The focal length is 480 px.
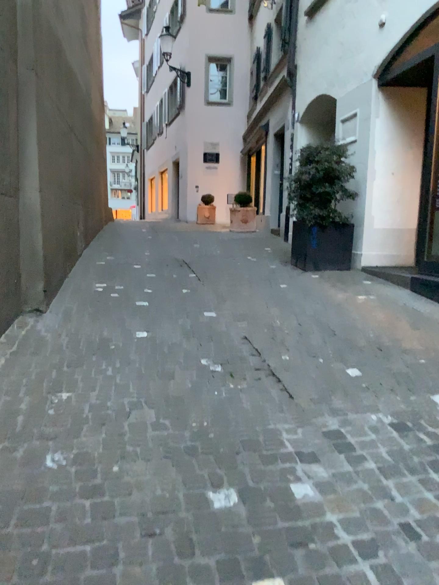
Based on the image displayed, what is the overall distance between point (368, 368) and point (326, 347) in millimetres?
418

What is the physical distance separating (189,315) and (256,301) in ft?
2.69

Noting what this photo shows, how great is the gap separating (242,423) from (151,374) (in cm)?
72

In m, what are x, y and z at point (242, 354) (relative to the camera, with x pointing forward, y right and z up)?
(3.35, 0.16, -0.47)

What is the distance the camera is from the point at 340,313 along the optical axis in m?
4.29

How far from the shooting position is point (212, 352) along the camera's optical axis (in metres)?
3.36

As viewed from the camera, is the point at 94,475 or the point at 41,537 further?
the point at 94,475

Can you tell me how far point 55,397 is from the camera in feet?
8.19

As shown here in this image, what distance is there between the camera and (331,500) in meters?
1.88

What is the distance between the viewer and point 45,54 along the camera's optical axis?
13.3 ft

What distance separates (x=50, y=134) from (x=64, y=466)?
320 centimetres

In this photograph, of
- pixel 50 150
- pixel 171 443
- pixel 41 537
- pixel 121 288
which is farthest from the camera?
pixel 121 288

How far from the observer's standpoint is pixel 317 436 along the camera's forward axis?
2328 mm

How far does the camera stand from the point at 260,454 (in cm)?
215

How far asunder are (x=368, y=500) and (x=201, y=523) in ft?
2.21

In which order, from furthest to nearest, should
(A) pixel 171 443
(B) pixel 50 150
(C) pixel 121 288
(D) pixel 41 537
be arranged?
1. (C) pixel 121 288
2. (B) pixel 50 150
3. (A) pixel 171 443
4. (D) pixel 41 537

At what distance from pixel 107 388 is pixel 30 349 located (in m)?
0.79

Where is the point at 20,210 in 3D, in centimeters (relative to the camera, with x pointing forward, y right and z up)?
(361, -147, 57)

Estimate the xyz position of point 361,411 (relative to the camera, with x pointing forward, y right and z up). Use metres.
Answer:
(2.58, 0.76, -0.67)

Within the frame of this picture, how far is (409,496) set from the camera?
1935 mm

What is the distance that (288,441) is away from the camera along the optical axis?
2.28m

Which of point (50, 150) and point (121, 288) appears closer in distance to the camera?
point (50, 150)
